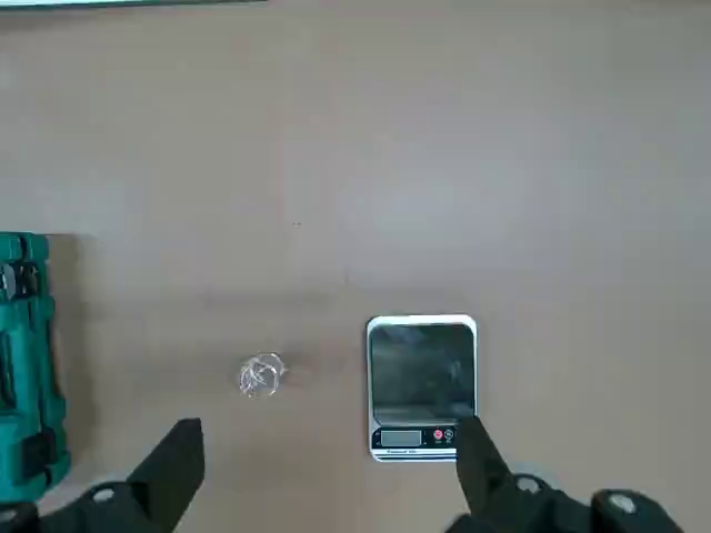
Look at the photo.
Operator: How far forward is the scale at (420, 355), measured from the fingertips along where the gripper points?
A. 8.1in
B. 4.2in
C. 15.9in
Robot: C
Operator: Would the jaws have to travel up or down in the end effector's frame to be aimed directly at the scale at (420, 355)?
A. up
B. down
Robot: B
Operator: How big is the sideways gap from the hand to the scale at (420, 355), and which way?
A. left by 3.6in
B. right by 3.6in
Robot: B
